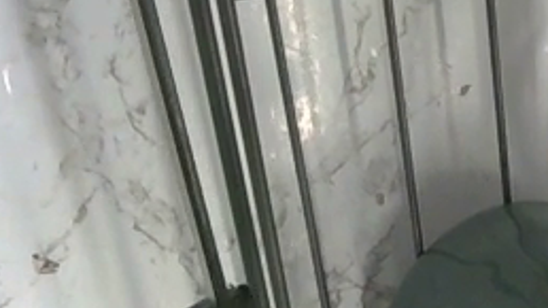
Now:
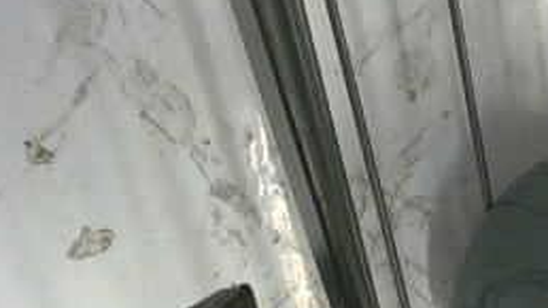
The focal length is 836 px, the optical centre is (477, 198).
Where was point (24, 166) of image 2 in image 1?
[32, 276]
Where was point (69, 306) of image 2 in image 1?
out of view
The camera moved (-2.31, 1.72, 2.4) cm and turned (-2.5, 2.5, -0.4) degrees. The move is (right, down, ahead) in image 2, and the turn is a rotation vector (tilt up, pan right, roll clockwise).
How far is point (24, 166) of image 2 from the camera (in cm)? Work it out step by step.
Same point in image 1: (32, 276)
Lens distortion: small
With the camera's turn undone = (32, 276) rotated by (2.5, -2.5, 0.4) degrees = (-15, 237)
Shift in y = 237 - 166 = 71 px
Pixels from centre = 237 - 198 = 39 px
Depth = (focal length × move down - pixels from centre × move ahead) / shift = (836 × 1.72 - 39 × 2.4) / 71 = (1437.92 - 93.6) / 71 = 1344.32 / 71 = 18.9 cm
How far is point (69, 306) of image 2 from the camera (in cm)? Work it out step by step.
Same point in image 1: out of view, so can't triangulate
Depth by eye ≈ 20.1 cm
